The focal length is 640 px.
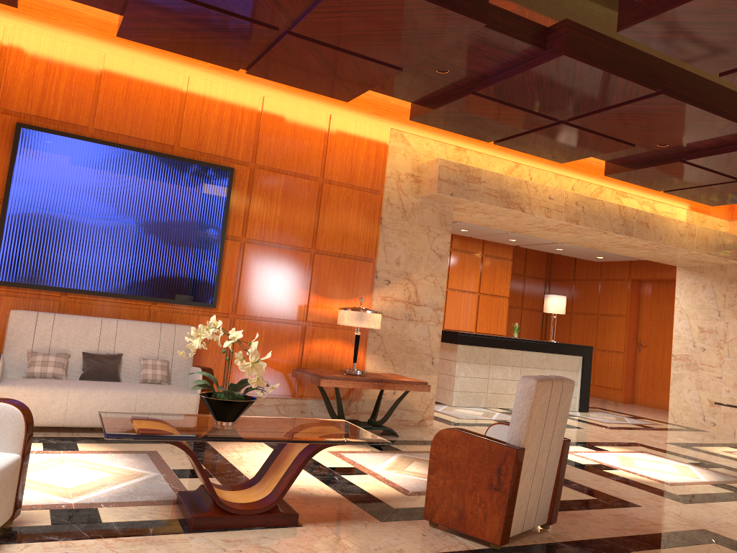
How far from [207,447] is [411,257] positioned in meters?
3.43

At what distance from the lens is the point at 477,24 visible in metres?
4.41

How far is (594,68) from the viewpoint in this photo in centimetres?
492

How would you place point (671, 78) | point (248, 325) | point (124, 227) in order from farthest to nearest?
point (248, 325)
point (124, 227)
point (671, 78)

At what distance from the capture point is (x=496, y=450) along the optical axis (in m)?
3.56

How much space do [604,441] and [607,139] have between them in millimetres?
3839

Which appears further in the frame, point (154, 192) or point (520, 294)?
point (520, 294)

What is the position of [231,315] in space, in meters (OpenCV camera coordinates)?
(-1.42, 0.66, 6.60)

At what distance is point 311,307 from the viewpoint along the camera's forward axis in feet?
23.0

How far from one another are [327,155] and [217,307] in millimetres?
2077

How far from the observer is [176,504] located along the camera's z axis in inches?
146

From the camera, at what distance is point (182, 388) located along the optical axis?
575cm

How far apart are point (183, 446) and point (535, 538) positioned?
2.13 metres

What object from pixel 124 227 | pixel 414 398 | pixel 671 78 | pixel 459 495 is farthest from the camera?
pixel 414 398

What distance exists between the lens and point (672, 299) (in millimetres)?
13333

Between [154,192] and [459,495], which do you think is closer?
[459,495]

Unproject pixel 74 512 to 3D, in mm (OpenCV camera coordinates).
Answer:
(-1562, 1388, 3388)

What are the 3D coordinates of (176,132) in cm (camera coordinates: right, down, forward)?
(-193, -120, 642)

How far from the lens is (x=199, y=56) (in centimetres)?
554

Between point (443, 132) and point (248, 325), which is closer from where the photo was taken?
point (248, 325)

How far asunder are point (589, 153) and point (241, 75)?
390 centimetres

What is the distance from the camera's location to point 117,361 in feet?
18.6

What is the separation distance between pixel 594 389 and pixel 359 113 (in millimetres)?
9862
